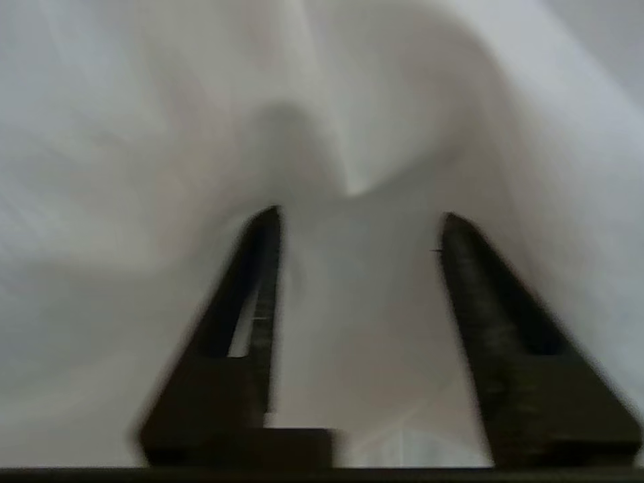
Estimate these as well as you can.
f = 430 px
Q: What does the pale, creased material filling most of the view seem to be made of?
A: Fabric
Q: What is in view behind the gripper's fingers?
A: A pale, wrinkled cloth fills most of the view behind them.
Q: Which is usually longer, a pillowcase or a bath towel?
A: A bath towel is usually longer than a standard pillowcase.
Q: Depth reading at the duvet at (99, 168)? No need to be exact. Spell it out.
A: One hundred fourteen millimetres
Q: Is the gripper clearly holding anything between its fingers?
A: No, nothing clearly held
